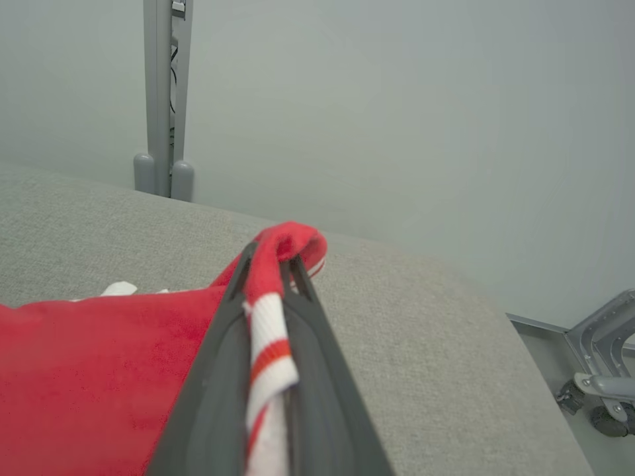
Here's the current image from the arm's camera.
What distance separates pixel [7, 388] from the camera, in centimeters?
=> The camera is 14.0 centimeters from pixel [7, 388].
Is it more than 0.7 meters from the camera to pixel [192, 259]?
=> No.
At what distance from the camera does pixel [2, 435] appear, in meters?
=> Close to 0.129 meters.
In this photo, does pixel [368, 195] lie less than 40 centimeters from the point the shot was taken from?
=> No.
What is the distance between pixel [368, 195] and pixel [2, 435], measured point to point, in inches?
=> The distance is about 22.0 inches.
